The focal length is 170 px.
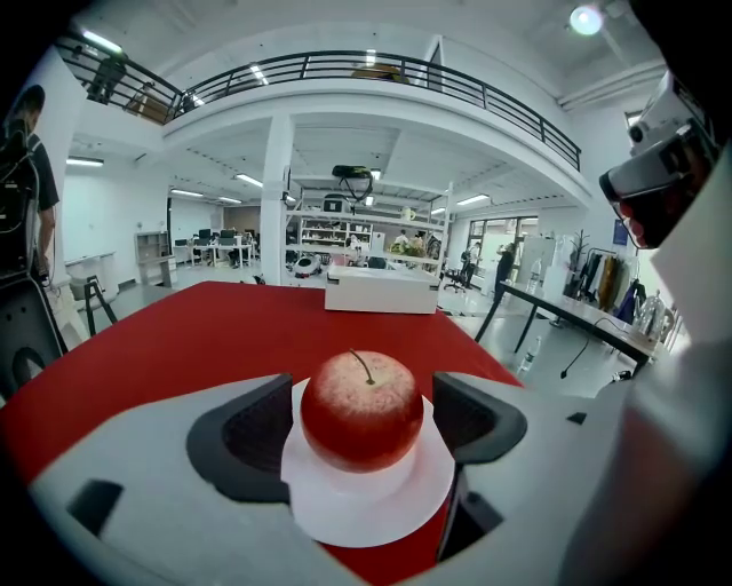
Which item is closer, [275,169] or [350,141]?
[275,169]

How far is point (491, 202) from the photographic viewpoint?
344.5 cm

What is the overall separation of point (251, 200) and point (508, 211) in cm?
835.4

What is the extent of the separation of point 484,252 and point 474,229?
0.875m

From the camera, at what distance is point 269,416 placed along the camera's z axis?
0.062m

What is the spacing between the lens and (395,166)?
10.933 ft

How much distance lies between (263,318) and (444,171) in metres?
4.327

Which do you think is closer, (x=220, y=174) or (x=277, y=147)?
(x=277, y=147)

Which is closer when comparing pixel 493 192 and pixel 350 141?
pixel 350 141

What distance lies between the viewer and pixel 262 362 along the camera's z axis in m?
0.191

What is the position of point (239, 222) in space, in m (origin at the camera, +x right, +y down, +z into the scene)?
(-4.501, -2.460, 5.160)

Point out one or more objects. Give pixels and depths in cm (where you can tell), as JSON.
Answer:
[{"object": "small white plate", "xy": [368, 514]}, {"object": "white rectangular box", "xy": [380, 290], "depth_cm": 35.5}, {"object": "red apple", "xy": [363, 411]}]

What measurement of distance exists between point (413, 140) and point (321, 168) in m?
2.518

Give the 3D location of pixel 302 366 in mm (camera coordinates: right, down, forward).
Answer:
(-77, 94, 196)

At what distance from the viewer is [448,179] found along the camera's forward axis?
347.1 cm

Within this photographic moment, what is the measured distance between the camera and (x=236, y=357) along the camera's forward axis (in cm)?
18.7

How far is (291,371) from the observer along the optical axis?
186mm

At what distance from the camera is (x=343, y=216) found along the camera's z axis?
1867 mm
